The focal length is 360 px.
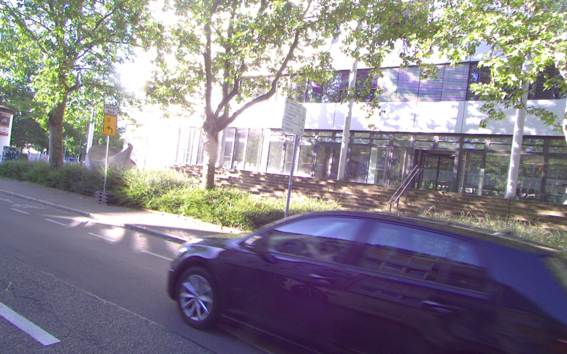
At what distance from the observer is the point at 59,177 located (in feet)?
51.1

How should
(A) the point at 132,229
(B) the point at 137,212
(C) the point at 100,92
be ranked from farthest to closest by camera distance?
(C) the point at 100,92 → (B) the point at 137,212 → (A) the point at 132,229

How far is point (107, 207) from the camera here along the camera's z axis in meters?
12.6

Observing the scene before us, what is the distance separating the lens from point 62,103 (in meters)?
17.1

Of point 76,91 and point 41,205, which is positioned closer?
point 41,205

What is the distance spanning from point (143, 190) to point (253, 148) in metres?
24.5

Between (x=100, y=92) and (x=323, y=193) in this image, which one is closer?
(x=323, y=193)

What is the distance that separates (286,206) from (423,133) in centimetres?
1287

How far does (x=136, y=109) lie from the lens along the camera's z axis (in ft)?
67.9

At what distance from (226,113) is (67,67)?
9390 millimetres

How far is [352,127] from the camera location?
22406 mm

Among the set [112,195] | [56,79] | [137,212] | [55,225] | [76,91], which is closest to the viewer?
[55,225]

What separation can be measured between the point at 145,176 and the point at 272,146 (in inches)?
539

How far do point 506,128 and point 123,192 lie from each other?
708 inches

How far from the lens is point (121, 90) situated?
17521mm

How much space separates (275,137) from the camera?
26.5 metres

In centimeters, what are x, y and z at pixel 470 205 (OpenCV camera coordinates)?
(756, 109, 1442)

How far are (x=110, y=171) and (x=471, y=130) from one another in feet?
57.4

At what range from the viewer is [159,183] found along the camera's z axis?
42.2ft

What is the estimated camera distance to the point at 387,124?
21281mm

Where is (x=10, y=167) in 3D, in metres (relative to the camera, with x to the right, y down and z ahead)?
(-13.79, -0.48, 18.18)

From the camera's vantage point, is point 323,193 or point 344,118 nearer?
point 323,193

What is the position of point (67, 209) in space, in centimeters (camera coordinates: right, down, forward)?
(-687, 99, 1141)
